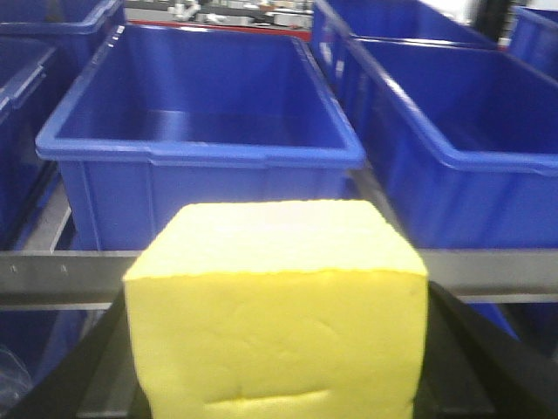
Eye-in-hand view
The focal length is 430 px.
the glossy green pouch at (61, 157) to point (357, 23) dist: not in frame
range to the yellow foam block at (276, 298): 7.7 centimeters
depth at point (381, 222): 9.9 centimeters
